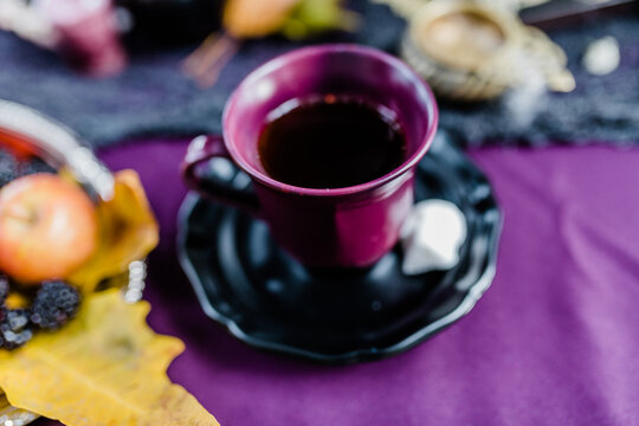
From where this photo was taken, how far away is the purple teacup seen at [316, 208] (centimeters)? around 34cm
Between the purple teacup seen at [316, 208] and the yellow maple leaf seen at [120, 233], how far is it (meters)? around 0.11m
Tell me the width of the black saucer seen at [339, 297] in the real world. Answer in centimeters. around 14cm
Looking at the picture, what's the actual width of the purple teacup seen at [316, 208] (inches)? around 4in
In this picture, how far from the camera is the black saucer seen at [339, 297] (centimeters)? around 38cm
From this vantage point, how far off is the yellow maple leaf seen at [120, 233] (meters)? around 0.40m
